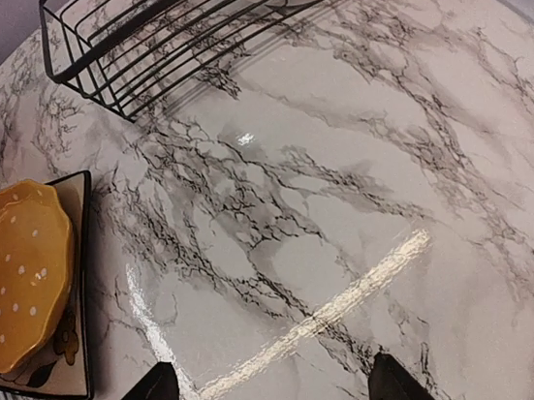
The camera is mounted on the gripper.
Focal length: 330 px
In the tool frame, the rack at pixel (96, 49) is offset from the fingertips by 13 cm to the left, 10 cm up and 17 cm forward.
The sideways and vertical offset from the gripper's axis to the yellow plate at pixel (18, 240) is 26 cm to the left and 6 cm down.
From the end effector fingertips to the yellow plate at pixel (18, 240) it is 31 cm.
